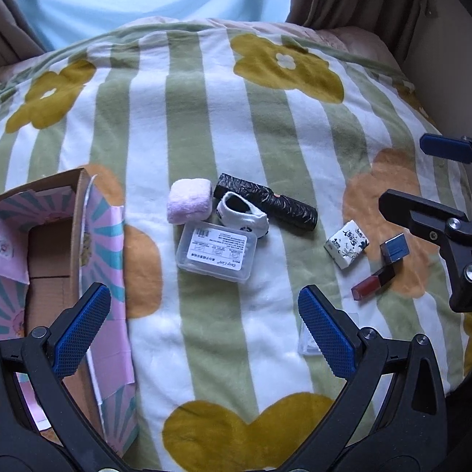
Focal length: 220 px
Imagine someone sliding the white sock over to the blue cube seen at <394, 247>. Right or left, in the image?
right
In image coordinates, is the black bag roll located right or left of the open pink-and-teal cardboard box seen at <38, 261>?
right
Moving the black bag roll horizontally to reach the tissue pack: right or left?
right
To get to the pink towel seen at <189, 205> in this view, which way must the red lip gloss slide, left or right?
left
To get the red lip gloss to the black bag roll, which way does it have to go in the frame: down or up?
up
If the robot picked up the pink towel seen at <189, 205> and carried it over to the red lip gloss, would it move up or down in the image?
down
